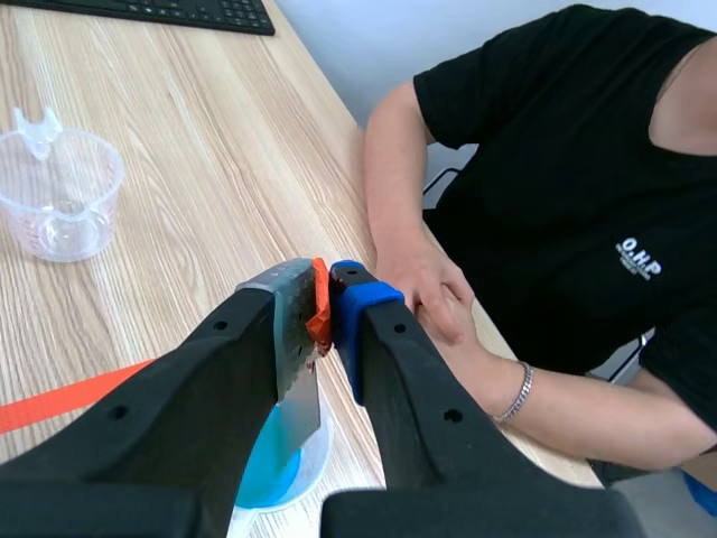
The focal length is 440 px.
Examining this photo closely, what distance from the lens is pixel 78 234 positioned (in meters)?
0.346

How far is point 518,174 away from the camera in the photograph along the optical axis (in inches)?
21.52

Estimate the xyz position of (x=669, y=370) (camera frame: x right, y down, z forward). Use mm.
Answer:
(328, 112, 467)

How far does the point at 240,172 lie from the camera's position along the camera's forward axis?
0.524 meters

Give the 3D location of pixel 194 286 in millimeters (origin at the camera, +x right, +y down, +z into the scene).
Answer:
(-164, 19, 421)

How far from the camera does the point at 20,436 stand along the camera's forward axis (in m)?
0.305

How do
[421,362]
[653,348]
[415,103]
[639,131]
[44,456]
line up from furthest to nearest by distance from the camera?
1. [415,103]
2. [653,348]
3. [639,131]
4. [421,362]
5. [44,456]

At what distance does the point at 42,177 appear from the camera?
37.9 cm

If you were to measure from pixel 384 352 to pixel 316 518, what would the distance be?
32.8 cm

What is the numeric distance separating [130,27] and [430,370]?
0.706m

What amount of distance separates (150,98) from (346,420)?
0.448m

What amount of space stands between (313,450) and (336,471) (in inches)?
2.56

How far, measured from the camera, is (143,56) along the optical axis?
0.571m

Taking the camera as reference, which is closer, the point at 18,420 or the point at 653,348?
the point at 18,420

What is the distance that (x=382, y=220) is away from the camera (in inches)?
20.47

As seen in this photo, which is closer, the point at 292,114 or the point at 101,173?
the point at 101,173

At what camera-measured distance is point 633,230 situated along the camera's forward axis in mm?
476

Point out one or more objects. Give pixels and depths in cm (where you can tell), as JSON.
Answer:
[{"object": "plate", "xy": [312, 462], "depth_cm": 31.7}, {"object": "blue liquid", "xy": [261, 465]}]
